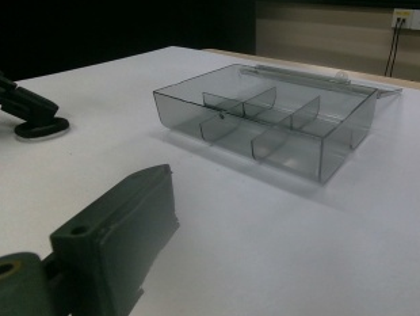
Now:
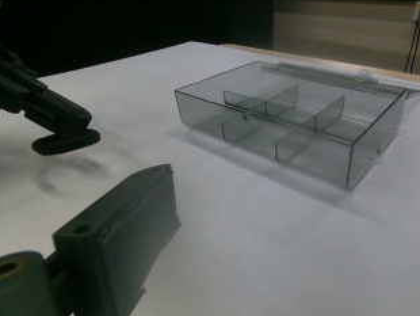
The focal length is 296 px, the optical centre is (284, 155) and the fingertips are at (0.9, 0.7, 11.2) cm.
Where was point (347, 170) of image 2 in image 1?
[319, 164]
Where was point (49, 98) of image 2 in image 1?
[23, 95]
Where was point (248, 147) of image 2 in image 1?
[226, 146]
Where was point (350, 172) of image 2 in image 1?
[322, 166]
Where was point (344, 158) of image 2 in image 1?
[316, 152]
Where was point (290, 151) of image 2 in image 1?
[266, 148]
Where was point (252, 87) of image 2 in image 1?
[231, 89]
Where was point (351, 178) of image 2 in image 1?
[323, 172]
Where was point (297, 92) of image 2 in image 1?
[275, 94]
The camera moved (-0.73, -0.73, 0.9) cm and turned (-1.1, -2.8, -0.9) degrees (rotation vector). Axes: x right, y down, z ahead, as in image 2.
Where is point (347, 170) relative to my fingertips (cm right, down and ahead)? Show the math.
In image 1: (319, 164)
Lens distortion: small
With the camera's turn undone = (319, 164) rotated by (1.1, 2.8, 0.9) degrees = (334, 159)
Disparity in x = 334 − 347 = -13 px
Pixels from centre = 334 − 284 = 50 px
Depth = (focal length × move right − pixels from centre × move ahead) / disparity = (296 × (-0.73) − 50 × 0.9) / (-13) = (-216.08 − 45) / (-13) = -261.08 / (-13) = 20.1 cm
Right of the camera = (x − centre x) × depth / focal length = (347 − 284) × 20.1 / 296 = 4.3 cm
Down from the camera = (y − centre y) × depth / focal length = (170 − 155) × 20.1 / 296 = 1.0 cm
From the fingertips = (right, down, depth) − fingertips = (4.3, 1.0, 20.1) − (0.9, 0.7, 11.2) = (3.4, 0.3, 8.9) cm
Between the fingers? no
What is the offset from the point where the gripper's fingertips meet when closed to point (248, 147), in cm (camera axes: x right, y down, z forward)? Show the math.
In image 1: (226, 146)
Lens distortion: small
With the camera's turn undone = (226, 146) rotated by (1.1, 2.8, 0.9) degrees = (241, 140)
Disparity in x = 241 − 248 = -7 px, too small to triangulate
Depth by eye ≈ 25.1 cm
Right of the camera = (x − centre x) × depth / focal length = (248 − 284) × 25.1 / 296 = -3.1 cm
Down from the camera = (y − centre y) × depth / focal length = (147 − 155) × 25.1 / 296 = -0.7 cm
From the fingertips = (right, down, depth) − fingertips = (-3.1, -0.7, 25.1) − (0.9, 0.7, 11.2) = (-4.0, -1.4, 13.9) cm
Between the fingers? no
